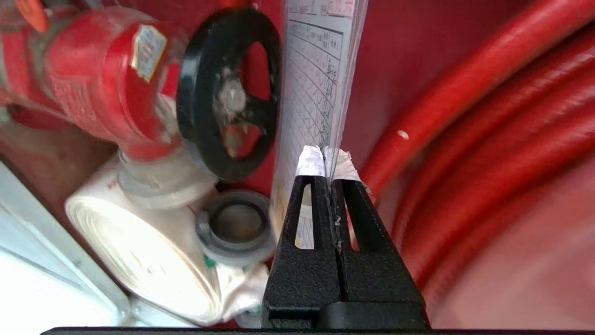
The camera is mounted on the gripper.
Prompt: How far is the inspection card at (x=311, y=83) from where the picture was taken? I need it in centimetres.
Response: 15 cm from the camera.

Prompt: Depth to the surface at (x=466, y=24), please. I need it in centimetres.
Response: The depth is 20 cm.

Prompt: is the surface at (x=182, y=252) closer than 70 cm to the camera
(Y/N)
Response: Y

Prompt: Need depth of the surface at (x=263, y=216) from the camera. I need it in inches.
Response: Approximately 15 in.

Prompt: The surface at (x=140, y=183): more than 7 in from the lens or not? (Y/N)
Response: Y

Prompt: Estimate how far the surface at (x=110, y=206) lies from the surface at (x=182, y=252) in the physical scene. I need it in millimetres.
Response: Roughly 93 mm.

